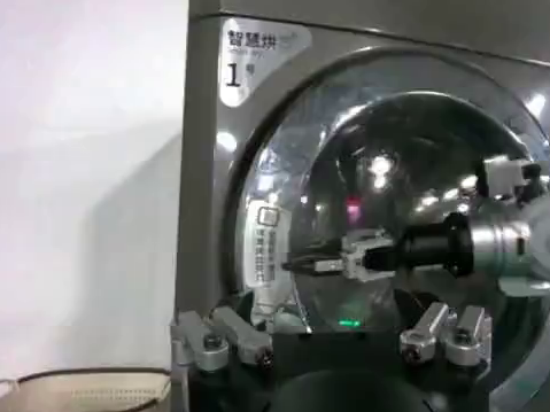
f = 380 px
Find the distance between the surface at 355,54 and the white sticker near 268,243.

302 mm.

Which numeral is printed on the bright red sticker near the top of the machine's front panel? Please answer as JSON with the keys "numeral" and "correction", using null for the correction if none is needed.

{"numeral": "1", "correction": "The sticker bearing the numeral is white, not bright red."}

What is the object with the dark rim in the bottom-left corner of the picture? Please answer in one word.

Basket

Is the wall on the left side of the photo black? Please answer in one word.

No

